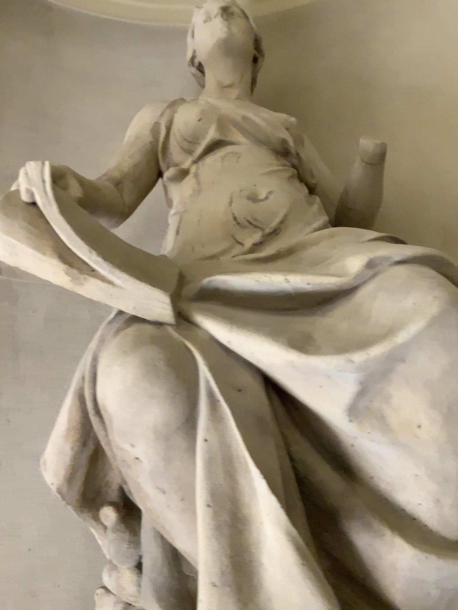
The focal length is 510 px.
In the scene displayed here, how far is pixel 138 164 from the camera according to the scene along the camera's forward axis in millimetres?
2072

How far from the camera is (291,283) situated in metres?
1.20

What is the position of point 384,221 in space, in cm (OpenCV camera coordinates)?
(78, -42, 261)

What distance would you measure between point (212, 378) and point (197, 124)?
128 cm

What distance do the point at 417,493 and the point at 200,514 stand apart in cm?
45

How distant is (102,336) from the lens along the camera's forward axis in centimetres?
118

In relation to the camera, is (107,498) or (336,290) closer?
(336,290)

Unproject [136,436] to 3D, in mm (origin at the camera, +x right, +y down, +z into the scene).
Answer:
(-191, 270, 1043)

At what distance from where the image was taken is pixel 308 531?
1.11 metres

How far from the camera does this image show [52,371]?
7.15 feet

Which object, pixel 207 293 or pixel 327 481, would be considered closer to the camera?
pixel 327 481

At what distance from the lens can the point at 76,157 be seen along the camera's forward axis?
8.79 ft

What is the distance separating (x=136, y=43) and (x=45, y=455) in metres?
2.69

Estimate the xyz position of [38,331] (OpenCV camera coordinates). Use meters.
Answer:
(-0.83, 0.12, 2.22)

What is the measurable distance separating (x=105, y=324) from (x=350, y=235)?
29.8 inches

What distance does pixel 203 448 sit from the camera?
1.04 meters

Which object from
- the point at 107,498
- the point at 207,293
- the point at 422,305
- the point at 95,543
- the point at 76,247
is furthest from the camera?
the point at 95,543

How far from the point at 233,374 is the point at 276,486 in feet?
0.80

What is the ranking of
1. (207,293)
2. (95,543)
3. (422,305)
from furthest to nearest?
(95,543), (207,293), (422,305)

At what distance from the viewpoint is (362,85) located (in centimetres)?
285

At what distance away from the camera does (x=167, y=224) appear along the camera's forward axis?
2463 mm

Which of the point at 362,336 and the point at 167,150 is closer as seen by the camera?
the point at 362,336

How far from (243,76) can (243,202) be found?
92cm
